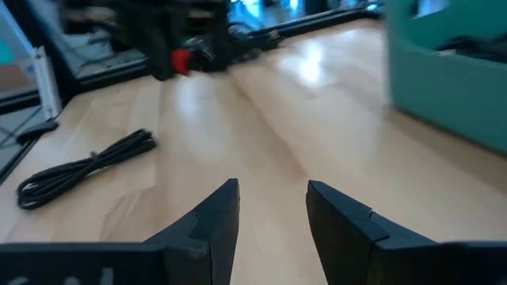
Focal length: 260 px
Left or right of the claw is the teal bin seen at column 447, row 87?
Easy: right.

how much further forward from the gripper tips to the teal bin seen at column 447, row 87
Estimated 14.1 cm.

